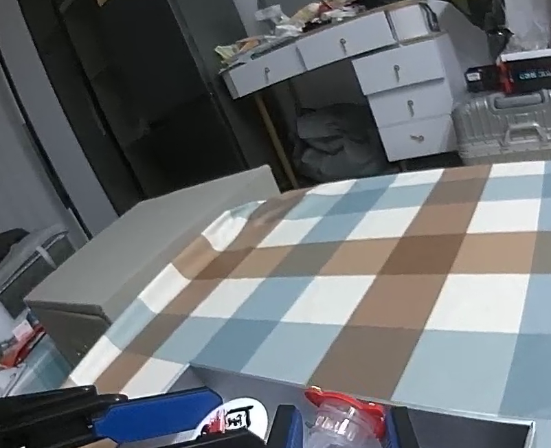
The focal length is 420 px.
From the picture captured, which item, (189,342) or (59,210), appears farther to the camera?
(59,210)

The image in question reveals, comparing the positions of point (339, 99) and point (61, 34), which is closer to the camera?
point (339, 99)

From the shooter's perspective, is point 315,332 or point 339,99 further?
point 339,99

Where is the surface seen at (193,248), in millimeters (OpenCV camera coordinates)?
(-106, 29, 542)

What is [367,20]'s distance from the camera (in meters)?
1.452

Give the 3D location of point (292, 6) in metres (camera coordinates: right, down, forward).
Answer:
(0.041, -1.108, 1.948)

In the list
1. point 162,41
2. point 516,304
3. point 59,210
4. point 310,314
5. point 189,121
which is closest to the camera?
point 516,304

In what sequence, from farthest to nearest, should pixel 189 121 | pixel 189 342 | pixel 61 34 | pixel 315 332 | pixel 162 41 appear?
pixel 61 34, pixel 189 121, pixel 162 41, pixel 189 342, pixel 315 332

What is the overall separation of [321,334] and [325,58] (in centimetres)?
151.4

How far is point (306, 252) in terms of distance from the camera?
1.444ft

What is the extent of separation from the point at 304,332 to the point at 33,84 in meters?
3.161

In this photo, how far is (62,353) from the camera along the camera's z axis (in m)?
0.747

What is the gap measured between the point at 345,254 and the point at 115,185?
267.8 cm

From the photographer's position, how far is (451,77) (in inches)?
58.01

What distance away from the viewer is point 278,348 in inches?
12.22

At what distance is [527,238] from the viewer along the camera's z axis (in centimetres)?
29.7

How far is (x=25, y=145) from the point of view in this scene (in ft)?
9.577

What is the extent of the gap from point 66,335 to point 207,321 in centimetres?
37.2

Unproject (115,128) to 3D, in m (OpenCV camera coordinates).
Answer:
(-1.011, -0.629, 2.494)

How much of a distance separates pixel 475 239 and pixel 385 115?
1408 mm

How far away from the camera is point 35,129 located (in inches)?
111.78

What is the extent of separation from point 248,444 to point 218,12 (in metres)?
2.275

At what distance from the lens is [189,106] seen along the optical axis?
204.7 centimetres
